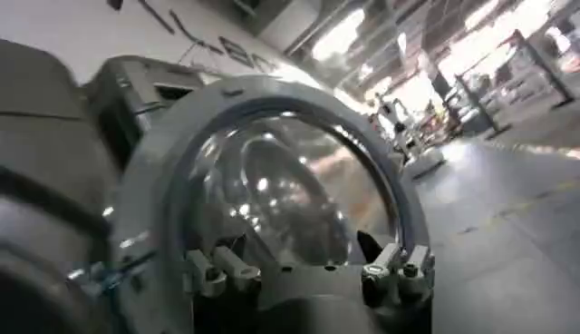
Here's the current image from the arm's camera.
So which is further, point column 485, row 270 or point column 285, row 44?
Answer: Point column 285, row 44
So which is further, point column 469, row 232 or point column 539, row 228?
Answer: Point column 469, row 232
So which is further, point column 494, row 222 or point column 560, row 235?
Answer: Point column 494, row 222
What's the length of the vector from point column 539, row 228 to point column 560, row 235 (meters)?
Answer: 0.13 metres
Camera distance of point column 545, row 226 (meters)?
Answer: 1.25 metres
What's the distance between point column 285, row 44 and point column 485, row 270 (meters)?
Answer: 5.69 metres
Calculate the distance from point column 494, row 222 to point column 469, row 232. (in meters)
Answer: 0.13 metres
